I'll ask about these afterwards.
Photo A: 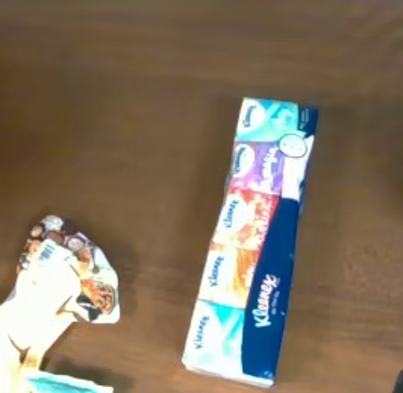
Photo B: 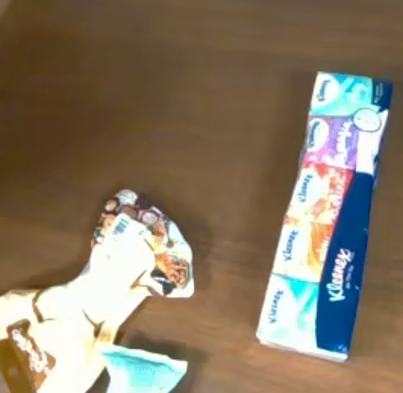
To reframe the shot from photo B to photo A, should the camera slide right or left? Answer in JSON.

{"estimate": "right"}

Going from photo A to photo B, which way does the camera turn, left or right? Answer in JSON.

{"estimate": "left"}

